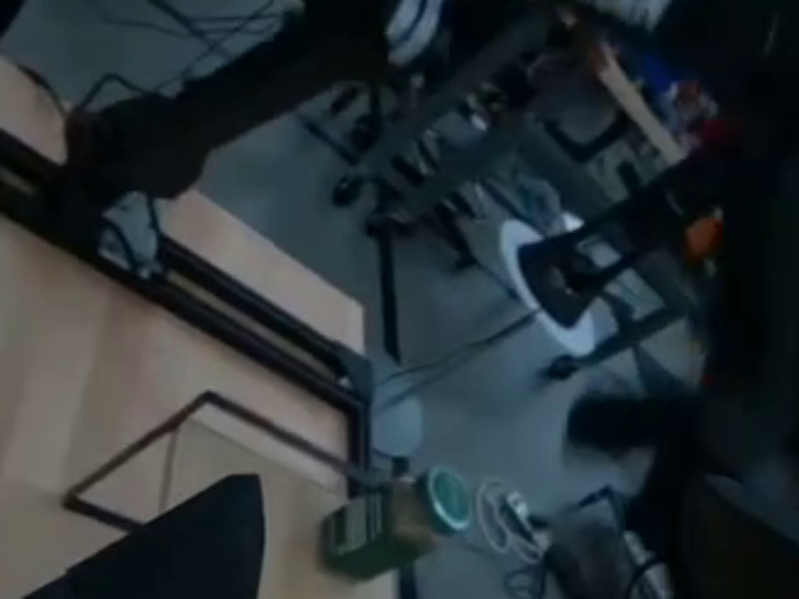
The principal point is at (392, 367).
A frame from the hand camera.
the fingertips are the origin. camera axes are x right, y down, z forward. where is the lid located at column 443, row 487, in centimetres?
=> (1.7, 5.7, 39.7)
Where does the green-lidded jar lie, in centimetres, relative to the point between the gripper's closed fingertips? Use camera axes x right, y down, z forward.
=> (-1.8, 8.3, 39.9)
